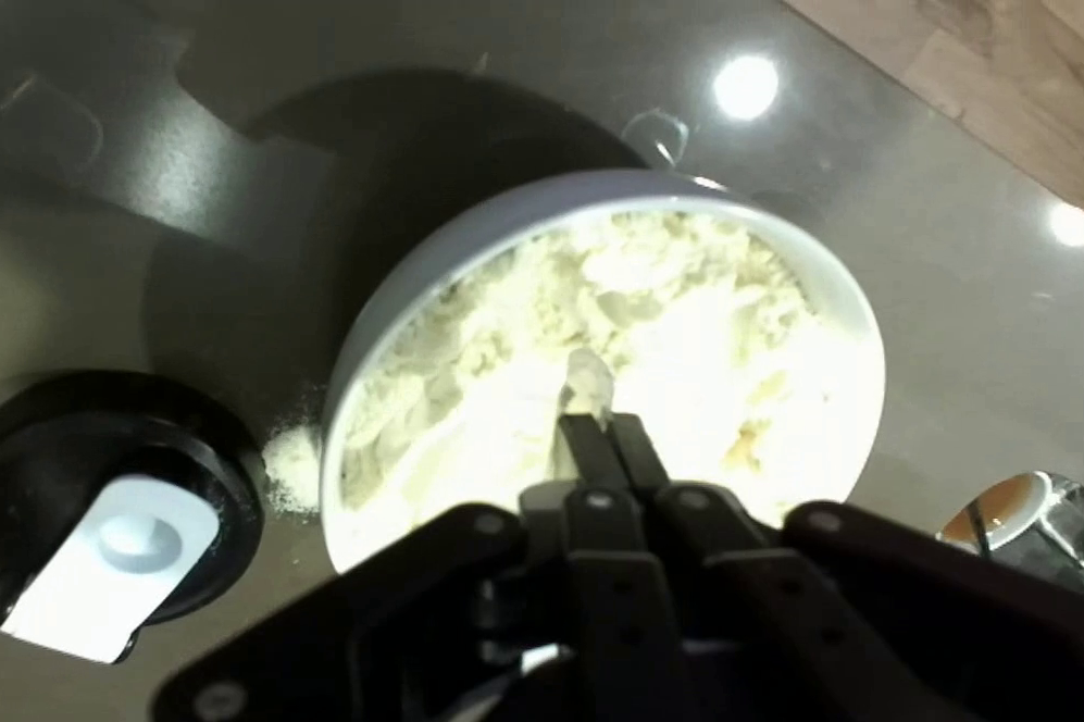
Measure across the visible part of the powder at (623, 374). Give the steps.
Physical size ≈ 12.8 cm
Endpoints: (360, 391), (826, 361)
Apparent size = sqrt((826 - 360)^2 + (391 - 361)^2) = 467 px
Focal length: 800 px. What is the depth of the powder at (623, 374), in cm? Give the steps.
Distance from the camera = focal length * physical size / apparent size = 800 * 12.8 / 467 = 21.9 cm
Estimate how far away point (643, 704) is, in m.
0.076
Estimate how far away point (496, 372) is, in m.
0.207
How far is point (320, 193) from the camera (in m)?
0.233
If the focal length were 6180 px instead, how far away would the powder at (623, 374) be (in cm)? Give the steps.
Distance from the camera = focal length * physical size / apparent size = 6180 * 12.8 / 467 = 169.4 cm
